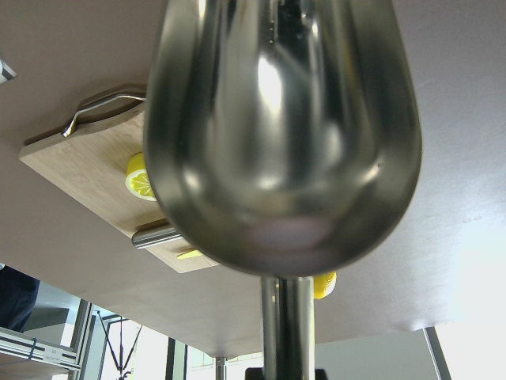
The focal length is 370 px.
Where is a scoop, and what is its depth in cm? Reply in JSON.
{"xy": [283, 140], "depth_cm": 9.5}
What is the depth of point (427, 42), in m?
0.318
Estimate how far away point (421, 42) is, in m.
0.318
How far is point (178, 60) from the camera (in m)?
0.100
